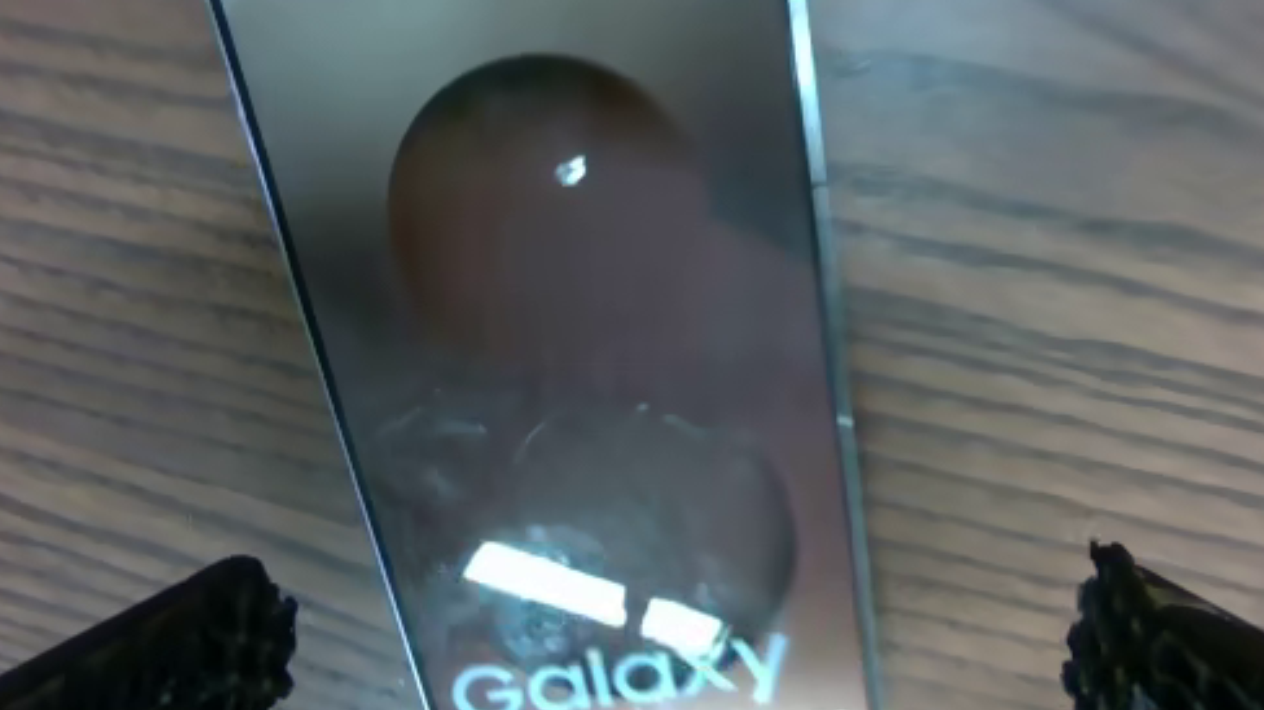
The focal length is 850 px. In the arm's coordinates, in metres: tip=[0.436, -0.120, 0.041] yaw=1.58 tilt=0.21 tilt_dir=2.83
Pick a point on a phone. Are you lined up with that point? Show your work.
Phone: pixel (511, 3)
Where the gripper would land: (666, 456)
Error right in the picture ≈ -0.021 m
Error up in the picture ≈ 0.067 m
Picture right, in the arm's axes = (cos(yaw), sin(yaw)) = (cos(1.58), sin(1.58)) = (-0.009, 1.000)
Picture up, in the arm's axes = (-sin(yaw), cos(yaw)) = (-1.000, -0.009)
Move = error right × picture right + error up × picture up = -0.021 × (-0.009, 1.000) + 0.067 × (-1.000, -0.009) = (-0.067, -0.022) m
New position = tip + move = (0.436, -0.120) + (-0.067, -0.022) = (0.369, -0.142) m
Distance to move = √((-0.067)² + (-0.022)²) = 0.071 m
Lined up (within 0.02 m)? 0.071 ≥ 0.02, so no
